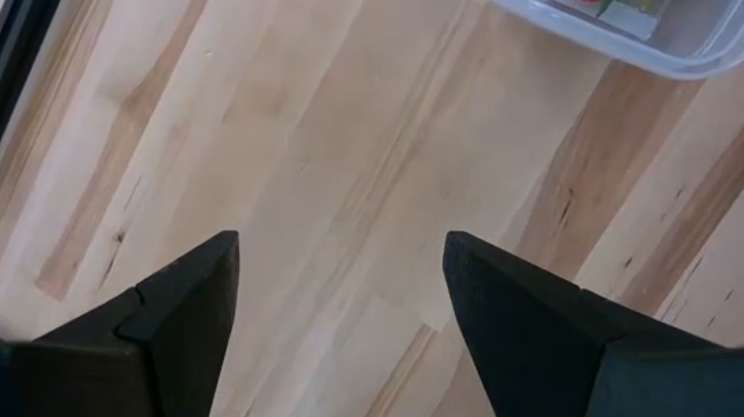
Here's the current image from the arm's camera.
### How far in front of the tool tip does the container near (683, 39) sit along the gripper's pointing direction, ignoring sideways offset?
14.5 cm

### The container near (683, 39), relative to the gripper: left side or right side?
right

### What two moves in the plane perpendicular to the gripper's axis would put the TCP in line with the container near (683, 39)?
right: 18.3 cm, up: 4.4 cm

